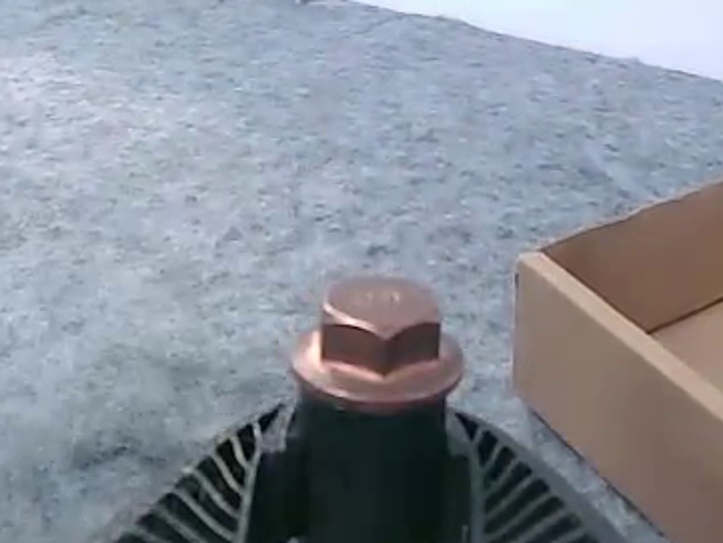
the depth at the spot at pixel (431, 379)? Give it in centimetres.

10.9cm

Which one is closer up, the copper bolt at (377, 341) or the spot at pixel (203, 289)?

The copper bolt at (377, 341)

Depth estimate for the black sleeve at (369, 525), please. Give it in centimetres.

11.4cm

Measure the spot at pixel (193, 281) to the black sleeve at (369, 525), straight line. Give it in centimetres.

16.7cm

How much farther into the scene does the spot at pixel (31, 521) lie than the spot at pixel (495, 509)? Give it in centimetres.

9.5cm

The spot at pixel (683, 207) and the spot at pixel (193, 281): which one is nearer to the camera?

The spot at pixel (683, 207)

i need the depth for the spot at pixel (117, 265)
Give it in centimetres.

27.8cm

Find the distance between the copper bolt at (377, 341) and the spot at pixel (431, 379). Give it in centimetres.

0.9cm

